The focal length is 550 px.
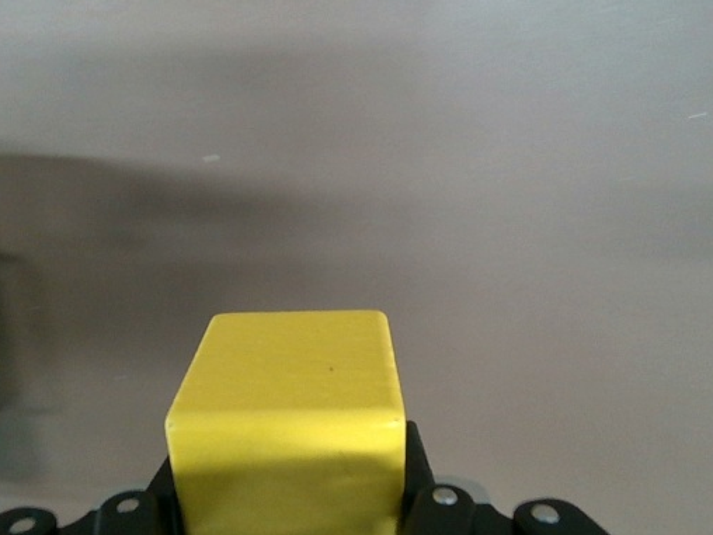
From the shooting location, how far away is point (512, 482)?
1.721 ft

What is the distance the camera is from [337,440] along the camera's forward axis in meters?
0.12

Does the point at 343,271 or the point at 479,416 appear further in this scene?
the point at 479,416

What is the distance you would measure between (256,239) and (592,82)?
0.27 meters

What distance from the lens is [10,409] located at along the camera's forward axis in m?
0.54

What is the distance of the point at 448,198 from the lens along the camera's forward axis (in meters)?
0.41

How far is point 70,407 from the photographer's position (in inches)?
20.89

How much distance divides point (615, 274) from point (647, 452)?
186 millimetres

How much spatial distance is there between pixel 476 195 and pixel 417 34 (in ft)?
0.41

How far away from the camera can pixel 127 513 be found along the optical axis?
0.361ft

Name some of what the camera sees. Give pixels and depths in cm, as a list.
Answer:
- yellow cube [289, 451]: 12.5 cm

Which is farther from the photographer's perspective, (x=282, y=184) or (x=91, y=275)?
(x=91, y=275)

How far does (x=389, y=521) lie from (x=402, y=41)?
1.049 feet

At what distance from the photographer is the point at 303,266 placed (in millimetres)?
444

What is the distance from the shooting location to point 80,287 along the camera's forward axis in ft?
1.54

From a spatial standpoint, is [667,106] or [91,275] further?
[91,275]

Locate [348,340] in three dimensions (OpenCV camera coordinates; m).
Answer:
(-0.002, 0.020, 0.153)

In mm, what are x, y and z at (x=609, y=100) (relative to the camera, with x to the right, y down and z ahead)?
(173, -114, 372)
